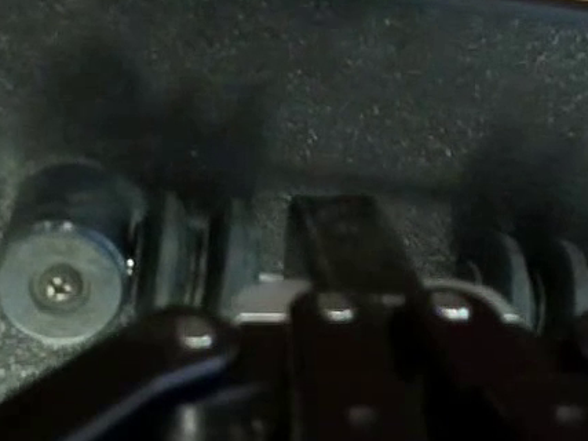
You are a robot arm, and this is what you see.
Can you measure point (54,157) to point (478,84), in cm?

8.8

From the camera, how far is point (376,393), in cm?

10.6

From the camera, how far is point (200,40), in cm?

19.9

Would you say point (54,157) is behind point (523,396), depth-wise, from the camera's view? Write 1 for yes and 0 for no.

1

What's the range from the camera to point (478,84), in cm?

21.2

If you stretched a string from point (192,283) straight to point (376,393), how long would it be, in cm?

8.9

